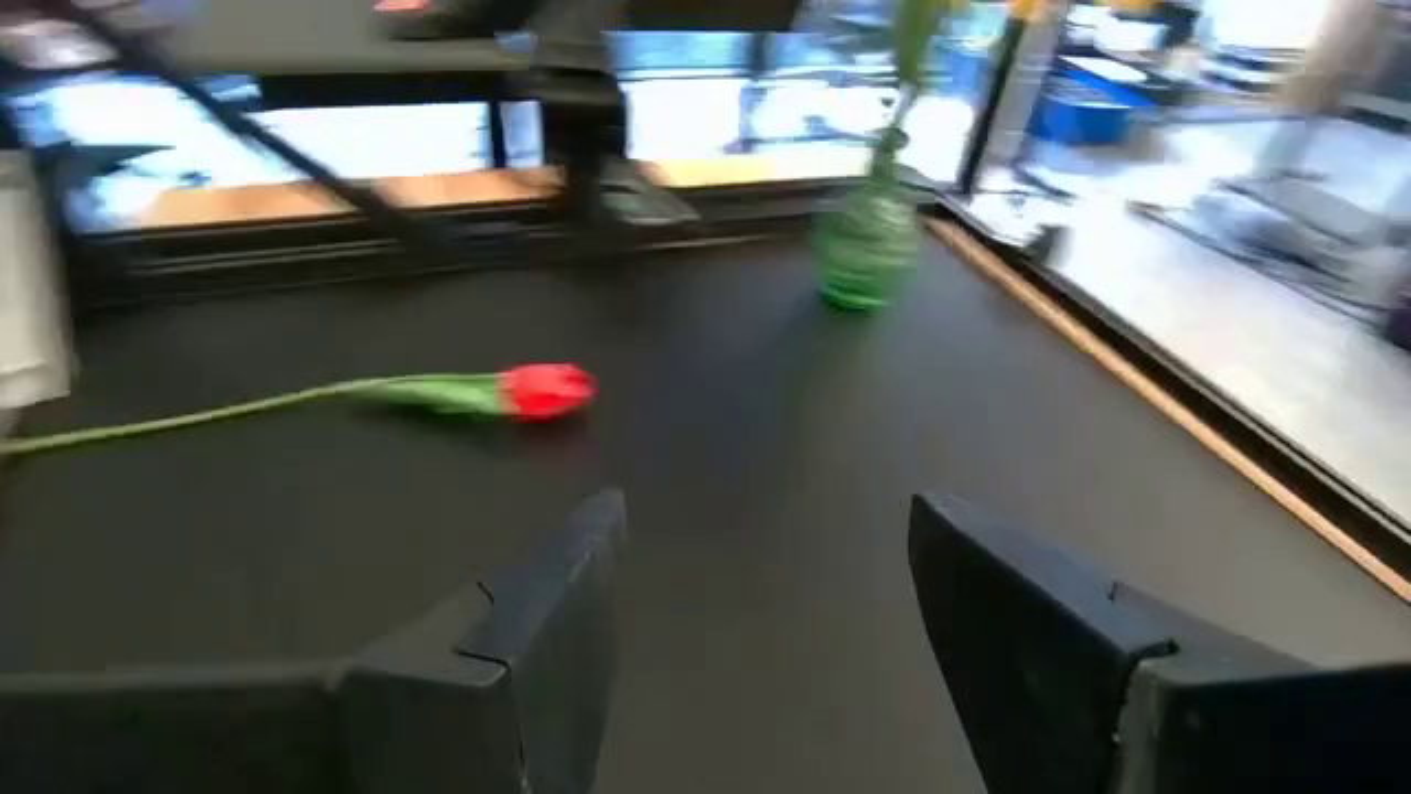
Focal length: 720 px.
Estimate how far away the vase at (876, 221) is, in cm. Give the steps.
Physical span ≈ 7.8 cm
Opposite edges: (814, 231), (915, 216)
Span in the image = sqrt((915 - 814)^2 + (231 - 216)^2) = 102 px
Distance from the camera = focal length * physical span / span in the image = 720 * 7.8 / 102 = 55.1 cm
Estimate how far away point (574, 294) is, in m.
0.565
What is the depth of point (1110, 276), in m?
2.566
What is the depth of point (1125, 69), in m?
3.720
